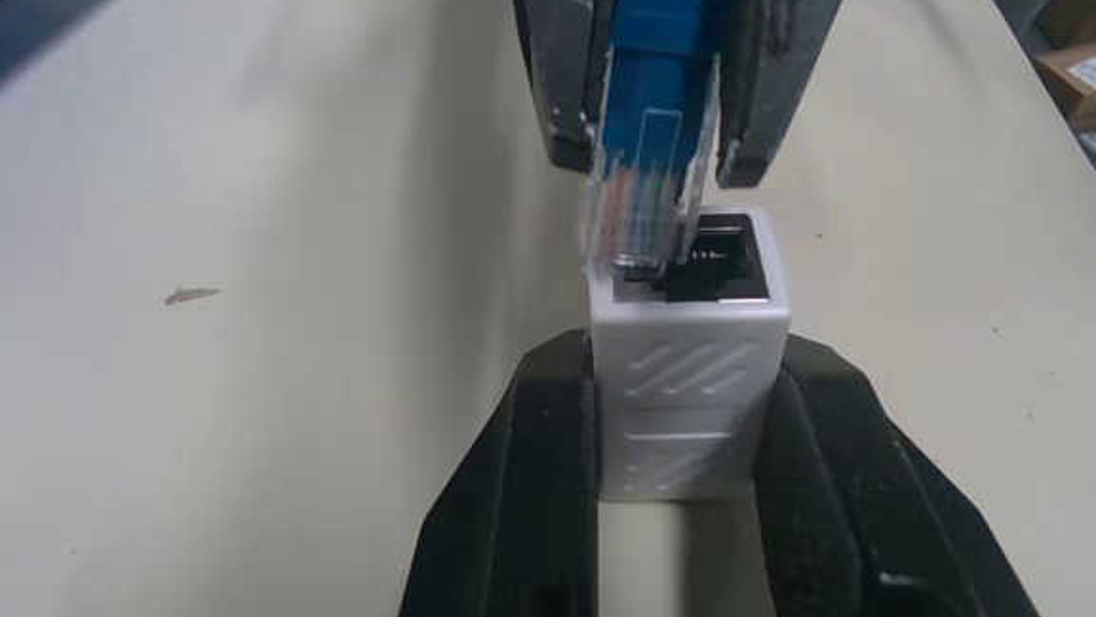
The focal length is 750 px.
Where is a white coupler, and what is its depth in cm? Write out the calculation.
Position in the image: (684, 378)
Edges: (591, 359), (783, 347)
Span in the image = √((783 − 591)² + (359 − 347)²) = 192 px
Actual span ≈ 2.0 cm
Distance = focal length × actual span / span in the image = 750 × 2.0 / 192 = 7.8 cm
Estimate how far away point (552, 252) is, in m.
0.126
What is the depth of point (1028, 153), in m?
0.159
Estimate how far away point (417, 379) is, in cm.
10.7
